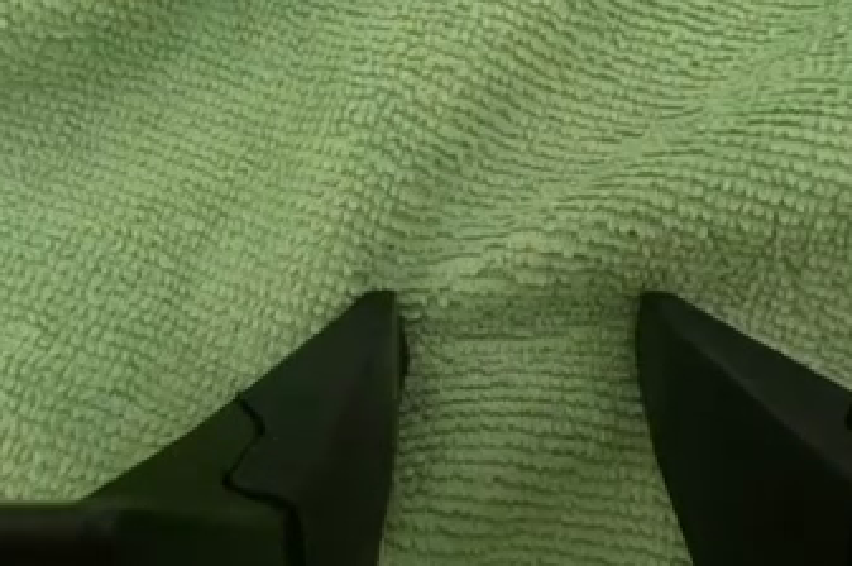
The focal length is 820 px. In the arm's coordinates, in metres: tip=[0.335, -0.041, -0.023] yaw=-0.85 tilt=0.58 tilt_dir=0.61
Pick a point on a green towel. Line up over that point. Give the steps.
Green towel: at (509, 24)
Going straight down, the gripper lands at: (522, 337)
Offset right in the image ≈ -0.001 m
Offset up in the image ≈ 0.041 m
Image right, in the arm's axes = (cos(yaw), sin(yaw)) = (cos(-0.85), sin(-0.85)) = (0.660, -0.751)
Image up, in the arm's axes = (-sin(yaw), cos(yaw)) = (0.751, 0.660)
Move = offset right · image right + offset up · image up = -0.001 · (0.660, -0.751) + 0.041 · (0.751, 0.660) = (0.030, 0.028) m
Goal = tip + move = (0.335, -0.041) + (0.030, 0.028) = (0.365, -0.013) m
Distance to move = √(0.030² + 0.028²) = 0.041 m
Already lined up (within 0.02 m)? 0.041 ≥ 0.02, so no
